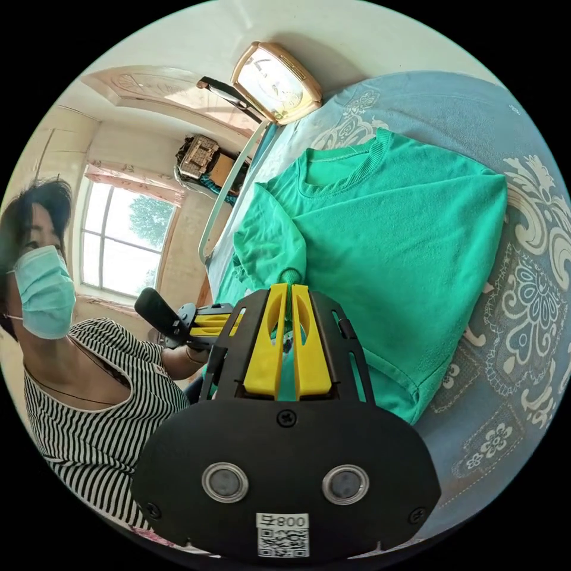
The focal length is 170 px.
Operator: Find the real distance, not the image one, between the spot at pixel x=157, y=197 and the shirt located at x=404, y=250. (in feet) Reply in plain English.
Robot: Between the spot at pixel x=157, y=197 and the shirt located at x=404, y=250, the distance is 10.1 feet.
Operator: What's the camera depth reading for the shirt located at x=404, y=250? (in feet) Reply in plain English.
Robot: Seen from the camera, the shirt located at x=404, y=250 lies at a depth of 0.5 feet.
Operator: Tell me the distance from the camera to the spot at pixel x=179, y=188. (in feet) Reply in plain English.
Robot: The spot at pixel x=179, y=188 has a depth from the camera of 6.6 feet.
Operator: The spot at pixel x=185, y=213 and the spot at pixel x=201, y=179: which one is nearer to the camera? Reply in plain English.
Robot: Of the spot at pixel x=185, y=213 and the spot at pixel x=201, y=179, nearest the camera position is the spot at pixel x=201, y=179.
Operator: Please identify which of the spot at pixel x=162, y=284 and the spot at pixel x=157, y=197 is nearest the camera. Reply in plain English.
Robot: Checking the spot at pixel x=162, y=284 against the spot at pixel x=157, y=197, the one with less depth is the spot at pixel x=157, y=197.
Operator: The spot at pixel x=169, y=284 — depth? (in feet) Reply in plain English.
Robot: From the viewpoint of this photo, the spot at pixel x=169, y=284 is 9.6 feet away.
